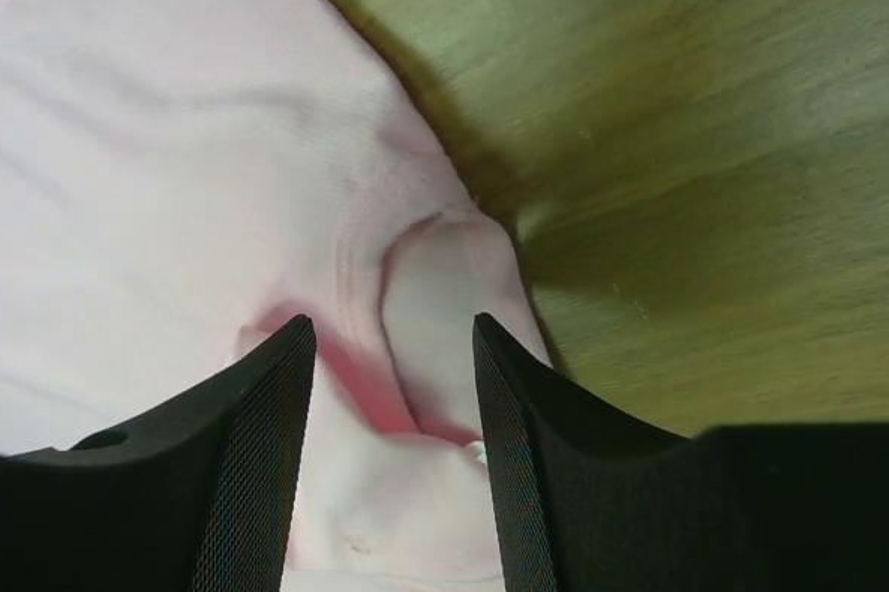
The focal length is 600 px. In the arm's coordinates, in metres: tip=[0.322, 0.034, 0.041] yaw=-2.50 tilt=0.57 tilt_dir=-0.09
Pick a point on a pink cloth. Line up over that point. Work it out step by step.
Pink cloth: pixel (180, 164)
Spot straight below the gripper: (428, 283)
Gap right in the picture ≈ -0.084 m
Gap up in the picture ≈ 0.024 m
Picture right, in the arm's axes = (cos(yaw), sin(yaw)) = (cos(-2.50), sin(-2.50)) = (-0.801, -0.598)
Picture up, in the arm's axes = (-sin(yaw), cos(yaw)) = (0.598, -0.801)
Move = gap right × picture right + gap up × picture up = -0.084 × (-0.801, -0.598) + 0.024 × (0.598, -0.801) = (0.082, 0.031) m
Goal = tip + move = (0.322, 0.034) + (0.082, 0.031) = (0.404, 0.065) m
Distance to move = √(0.082² + 0.031²) = 0.088 m
Already lined up (within 0.02 m)? 0.088 ≥ 0.02, so no
